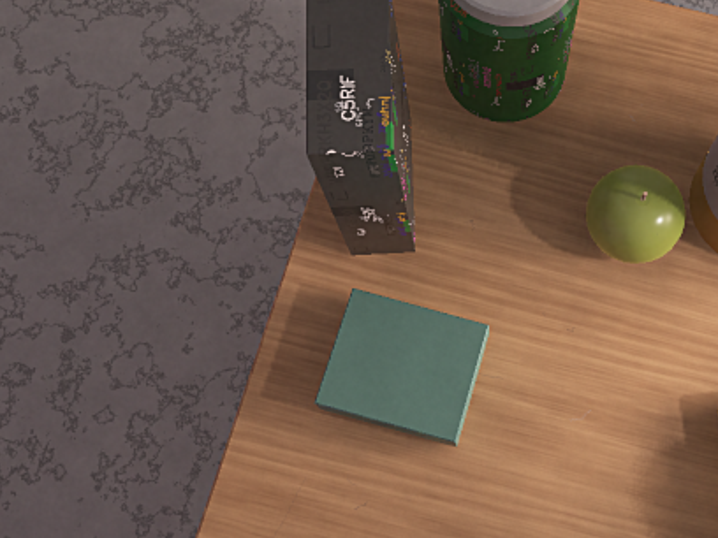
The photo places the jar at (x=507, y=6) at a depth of 50.3 centimetres.
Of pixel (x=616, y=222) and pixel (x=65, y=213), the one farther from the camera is pixel (x=65, y=213).
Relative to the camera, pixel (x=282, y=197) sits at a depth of 145.8 centimetres.
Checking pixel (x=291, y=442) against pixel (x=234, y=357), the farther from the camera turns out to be pixel (x=234, y=357).
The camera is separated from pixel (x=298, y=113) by 149.1 centimetres.
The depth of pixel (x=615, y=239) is 56.0 centimetres.
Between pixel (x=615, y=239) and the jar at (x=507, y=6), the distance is 15.3 centimetres.
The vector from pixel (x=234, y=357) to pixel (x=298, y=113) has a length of 37.5 centimetres.
